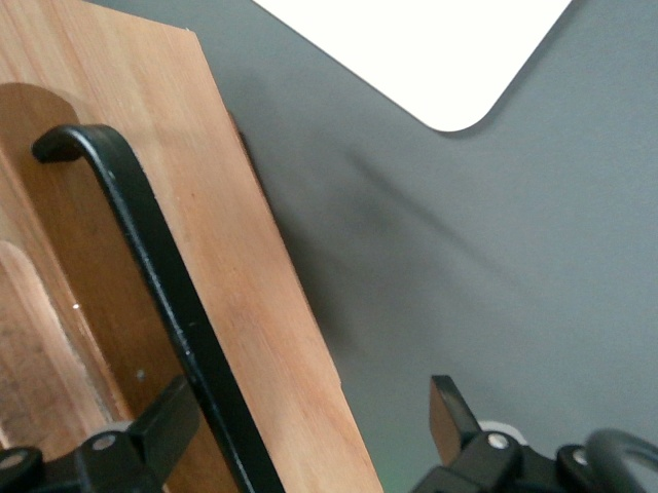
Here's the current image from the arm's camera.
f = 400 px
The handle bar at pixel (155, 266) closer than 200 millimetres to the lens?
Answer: yes
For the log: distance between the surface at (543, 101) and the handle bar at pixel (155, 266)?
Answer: Estimated: 296 millimetres.
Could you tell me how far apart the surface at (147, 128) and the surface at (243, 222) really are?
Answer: I get 70 millimetres.
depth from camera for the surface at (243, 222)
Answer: Roughly 229 millimetres from the viewpoint.
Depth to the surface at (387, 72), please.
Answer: 336 millimetres, roughly.
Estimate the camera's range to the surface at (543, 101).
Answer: Approximately 295 millimetres.
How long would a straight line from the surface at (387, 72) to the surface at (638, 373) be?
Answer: Somewhere around 324 millimetres.
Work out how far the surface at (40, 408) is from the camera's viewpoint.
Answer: It's roughly 126 millimetres from the lens.
